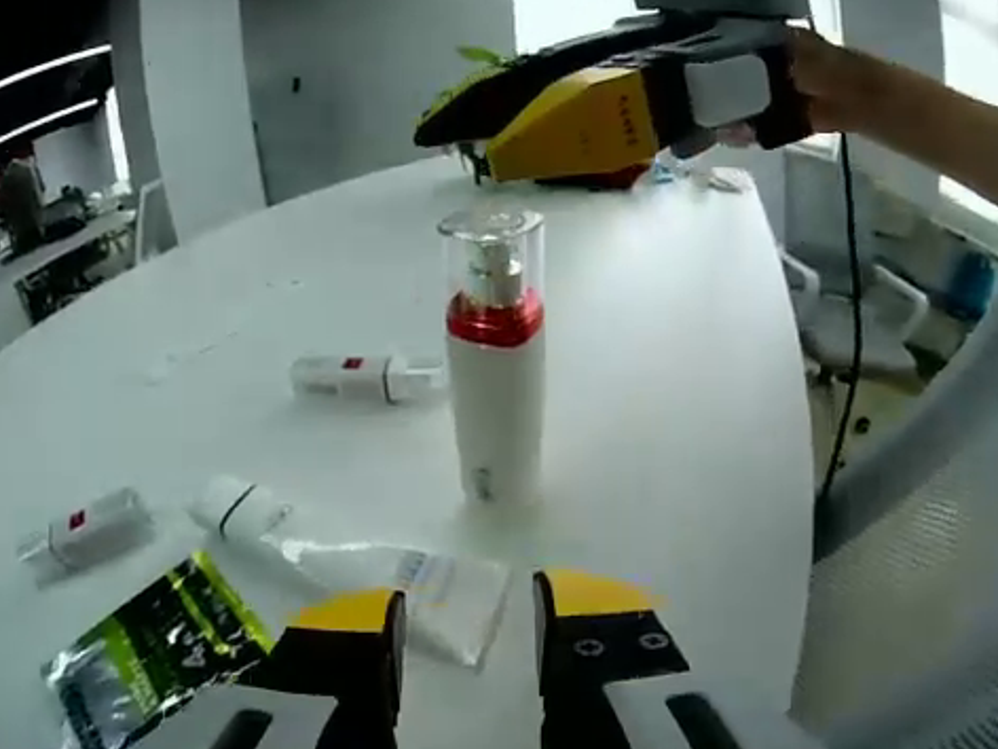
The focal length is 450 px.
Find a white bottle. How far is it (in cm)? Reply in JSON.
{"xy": [497, 316], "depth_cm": 18.4}
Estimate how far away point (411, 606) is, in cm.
19.5
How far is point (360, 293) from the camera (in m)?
0.53
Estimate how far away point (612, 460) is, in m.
0.28
